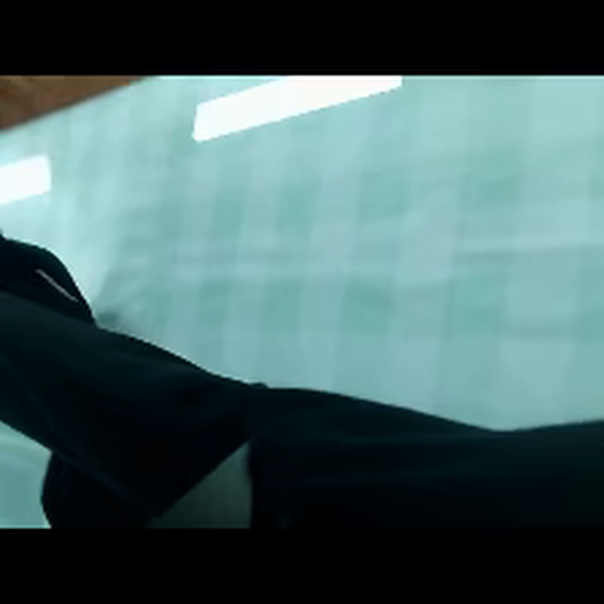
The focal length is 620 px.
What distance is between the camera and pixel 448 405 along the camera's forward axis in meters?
0.377

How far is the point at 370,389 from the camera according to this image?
413mm

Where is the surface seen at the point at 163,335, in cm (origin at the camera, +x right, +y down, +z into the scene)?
(-8.8, 0.0, 54.8)

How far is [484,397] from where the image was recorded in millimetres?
364

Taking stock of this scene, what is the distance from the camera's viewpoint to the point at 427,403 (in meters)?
0.386

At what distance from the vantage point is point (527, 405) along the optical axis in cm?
34.8

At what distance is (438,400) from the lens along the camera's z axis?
0.382 meters

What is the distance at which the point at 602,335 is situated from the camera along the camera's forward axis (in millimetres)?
327

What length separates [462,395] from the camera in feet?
1.222

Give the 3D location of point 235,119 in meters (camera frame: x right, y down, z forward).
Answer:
(-0.023, -0.185, 0.531)

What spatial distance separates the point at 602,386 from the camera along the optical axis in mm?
323
